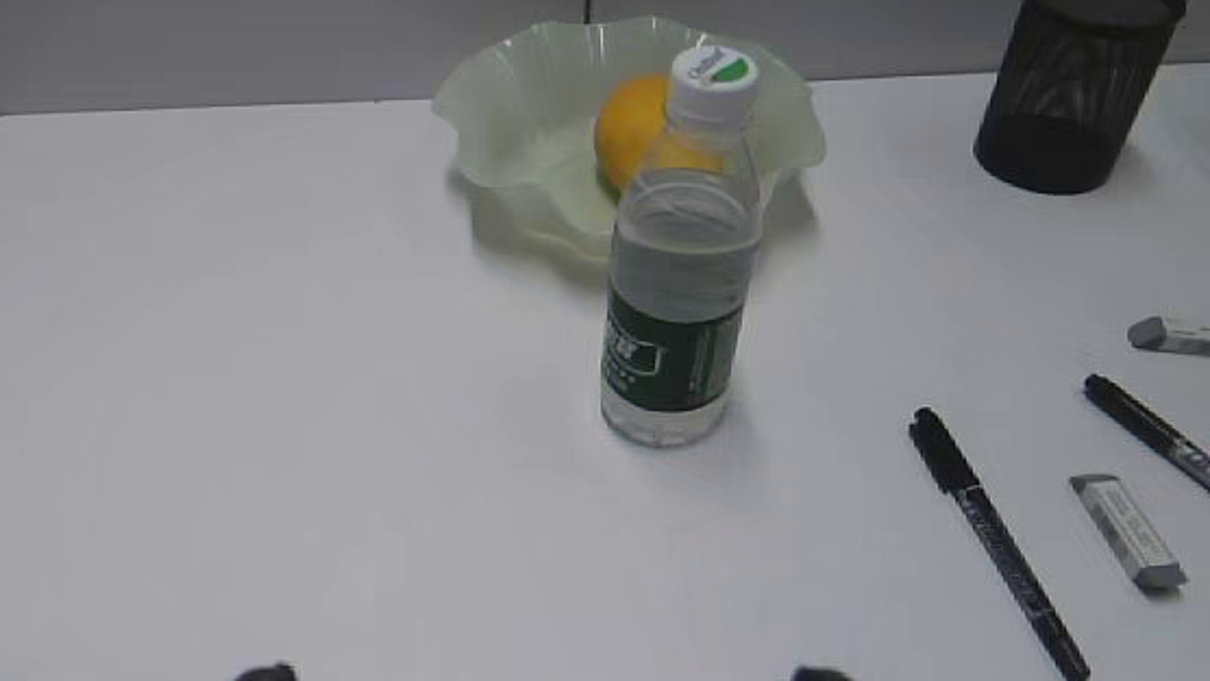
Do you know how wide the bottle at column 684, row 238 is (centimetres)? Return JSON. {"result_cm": 5.4}
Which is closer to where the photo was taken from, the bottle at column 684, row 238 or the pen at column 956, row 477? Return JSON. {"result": "bottle"}
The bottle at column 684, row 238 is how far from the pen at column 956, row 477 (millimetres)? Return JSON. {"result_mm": 170}
